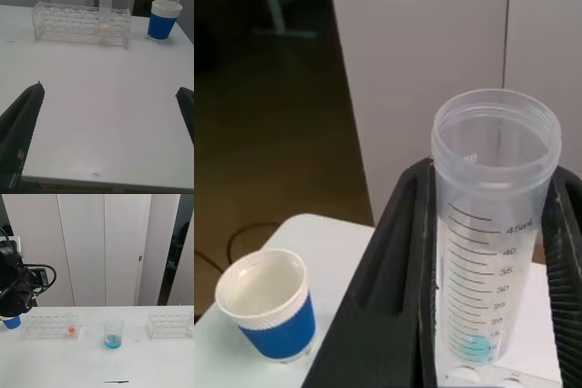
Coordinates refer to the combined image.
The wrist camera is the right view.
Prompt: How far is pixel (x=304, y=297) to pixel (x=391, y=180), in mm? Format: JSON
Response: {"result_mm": 905}

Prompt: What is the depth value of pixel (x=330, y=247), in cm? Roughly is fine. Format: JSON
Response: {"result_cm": 55}

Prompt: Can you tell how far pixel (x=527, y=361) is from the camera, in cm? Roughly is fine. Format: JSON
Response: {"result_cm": 40}

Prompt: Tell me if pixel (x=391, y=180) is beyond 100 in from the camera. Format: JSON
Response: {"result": false}

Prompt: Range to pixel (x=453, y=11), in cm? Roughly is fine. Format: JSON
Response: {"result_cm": 98}

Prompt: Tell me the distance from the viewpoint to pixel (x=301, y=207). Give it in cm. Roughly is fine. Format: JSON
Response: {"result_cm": 184}

